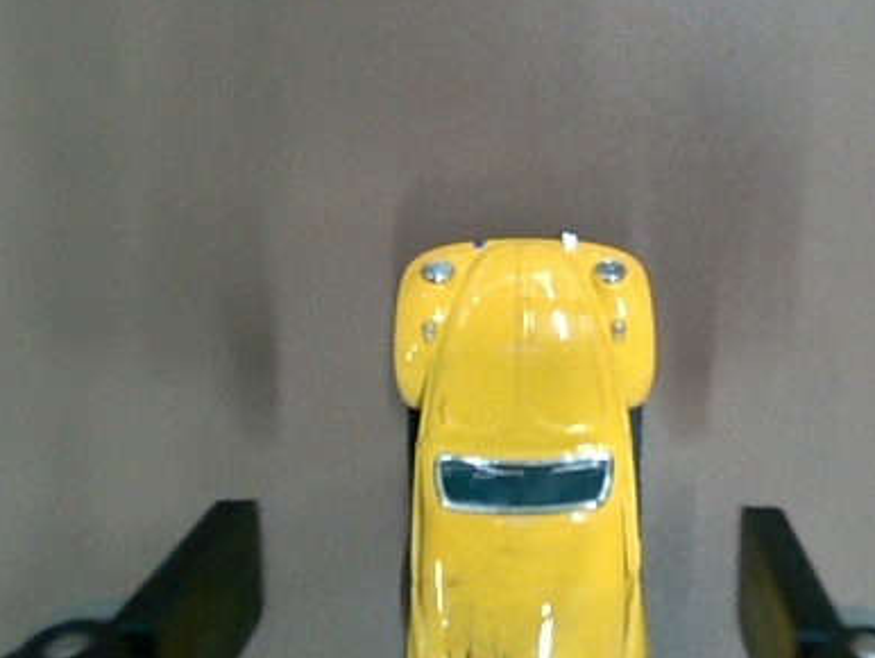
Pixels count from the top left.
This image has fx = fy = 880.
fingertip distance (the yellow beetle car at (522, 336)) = 4.2 centimeters
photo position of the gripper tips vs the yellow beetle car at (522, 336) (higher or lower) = lower
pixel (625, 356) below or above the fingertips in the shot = above
